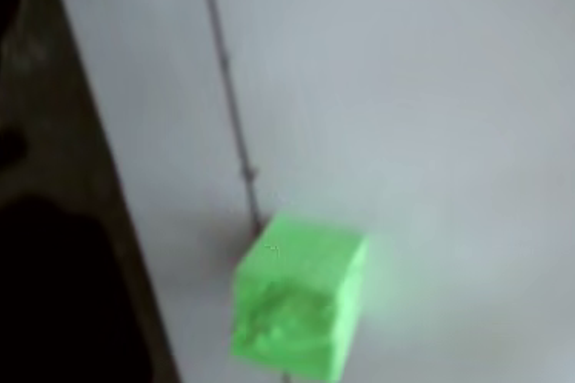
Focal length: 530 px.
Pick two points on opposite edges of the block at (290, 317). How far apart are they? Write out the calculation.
Actual span ~ 4.1 cm
Endpoints: (276, 370), (316, 221)
Apparent span = sqrt((316 - 276)**2 + (370 - 221)**2) = 154 px
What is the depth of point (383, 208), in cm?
13.8
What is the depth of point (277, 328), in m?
0.133
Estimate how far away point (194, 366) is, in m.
0.196
